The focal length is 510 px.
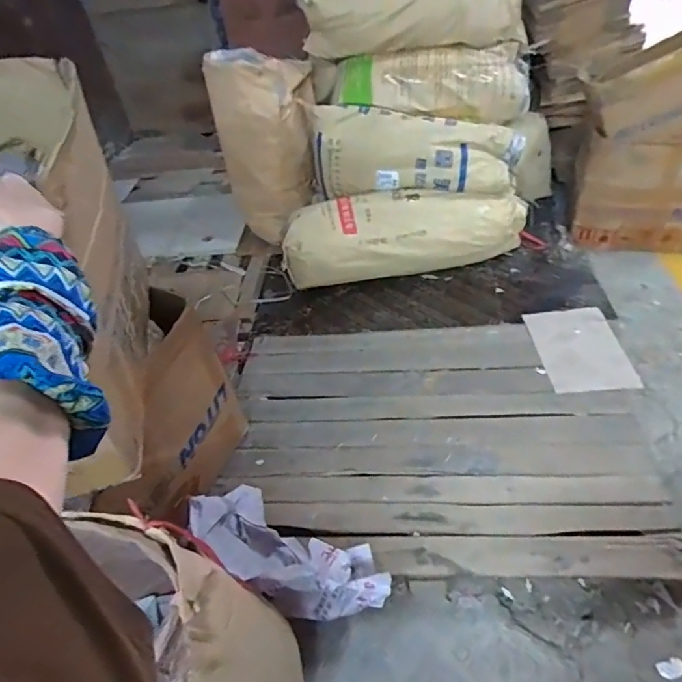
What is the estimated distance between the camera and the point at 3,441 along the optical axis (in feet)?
0.995

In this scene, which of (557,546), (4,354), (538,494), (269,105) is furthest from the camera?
(269,105)

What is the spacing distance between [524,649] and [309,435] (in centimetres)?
70.5

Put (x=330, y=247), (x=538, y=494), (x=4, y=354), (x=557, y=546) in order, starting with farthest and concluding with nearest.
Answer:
(x=330, y=247), (x=538, y=494), (x=557, y=546), (x=4, y=354)

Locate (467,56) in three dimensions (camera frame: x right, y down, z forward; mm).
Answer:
(446, -1002, 1778)

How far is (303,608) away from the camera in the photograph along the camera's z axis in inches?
40.72

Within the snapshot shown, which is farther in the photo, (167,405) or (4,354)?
(167,405)

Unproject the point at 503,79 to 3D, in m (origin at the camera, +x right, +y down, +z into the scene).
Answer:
(0.570, -0.915, 1.768)

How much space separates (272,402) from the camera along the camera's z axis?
1513 millimetres

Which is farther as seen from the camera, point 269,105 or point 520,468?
point 269,105

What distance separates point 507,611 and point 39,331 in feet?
3.716

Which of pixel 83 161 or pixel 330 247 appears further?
pixel 330 247

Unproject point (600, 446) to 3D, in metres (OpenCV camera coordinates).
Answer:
(0.656, 0.266, 1.267)

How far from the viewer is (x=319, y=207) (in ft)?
6.302

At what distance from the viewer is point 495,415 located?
4.562 ft

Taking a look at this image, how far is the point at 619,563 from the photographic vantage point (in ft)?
3.269

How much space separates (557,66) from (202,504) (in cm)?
203.2

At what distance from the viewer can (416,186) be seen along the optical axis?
5.929ft

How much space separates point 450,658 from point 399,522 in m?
0.288

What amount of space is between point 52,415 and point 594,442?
1274mm

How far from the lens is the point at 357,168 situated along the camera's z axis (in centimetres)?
190.0

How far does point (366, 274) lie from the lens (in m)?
1.865

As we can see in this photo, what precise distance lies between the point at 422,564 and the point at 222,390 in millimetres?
607
